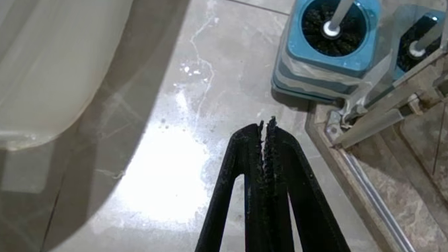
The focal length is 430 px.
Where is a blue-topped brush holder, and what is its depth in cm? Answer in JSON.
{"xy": [318, 72], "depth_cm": 51.7}
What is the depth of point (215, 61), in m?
0.667
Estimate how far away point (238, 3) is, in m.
0.682
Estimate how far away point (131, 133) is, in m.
0.648
